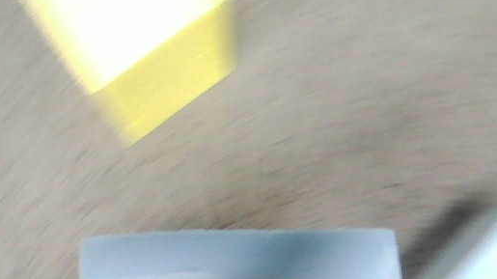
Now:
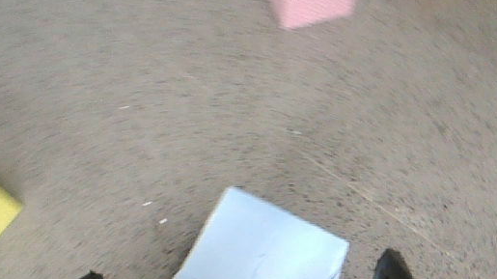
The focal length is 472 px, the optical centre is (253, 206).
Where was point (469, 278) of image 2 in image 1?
out of view
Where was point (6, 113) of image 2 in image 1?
out of view
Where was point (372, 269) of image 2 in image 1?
out of view
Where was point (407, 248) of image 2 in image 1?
out of view
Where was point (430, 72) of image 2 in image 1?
out of view
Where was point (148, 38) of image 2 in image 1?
out of view
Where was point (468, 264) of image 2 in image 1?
out of view
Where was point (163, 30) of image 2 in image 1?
out of view
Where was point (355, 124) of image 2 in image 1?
out of view
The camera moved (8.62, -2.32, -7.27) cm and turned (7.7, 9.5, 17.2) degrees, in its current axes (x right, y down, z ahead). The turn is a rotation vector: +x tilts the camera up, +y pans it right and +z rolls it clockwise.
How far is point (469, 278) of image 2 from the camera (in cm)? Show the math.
Same point in image 1: out of view, so can't triangulate
Depth ≈ 32.1 cm
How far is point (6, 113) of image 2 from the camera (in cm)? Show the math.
Same point in image 1: out of view, so can't triangulate
Depth ≈ 35.9 cm
